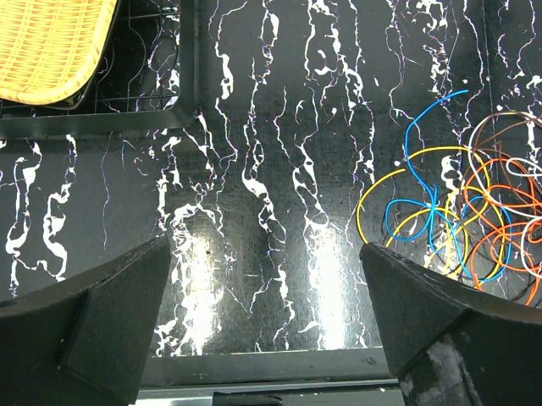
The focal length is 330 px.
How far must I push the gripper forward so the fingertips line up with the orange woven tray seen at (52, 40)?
0.253 metres

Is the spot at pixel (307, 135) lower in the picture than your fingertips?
no

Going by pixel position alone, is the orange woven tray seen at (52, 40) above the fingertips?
yes

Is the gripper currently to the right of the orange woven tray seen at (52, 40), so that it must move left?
yes

